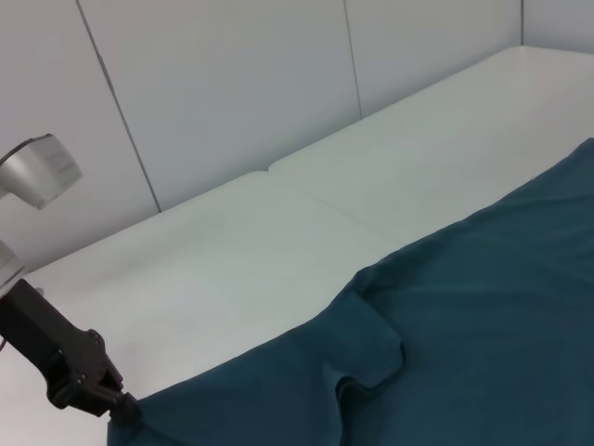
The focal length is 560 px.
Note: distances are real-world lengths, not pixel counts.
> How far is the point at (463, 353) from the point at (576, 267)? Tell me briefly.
About 15.7 centimeters.
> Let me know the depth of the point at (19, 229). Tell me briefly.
Maybe 75.6 centimeters.
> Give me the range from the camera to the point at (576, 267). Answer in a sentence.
That's 54.7 centimeters.
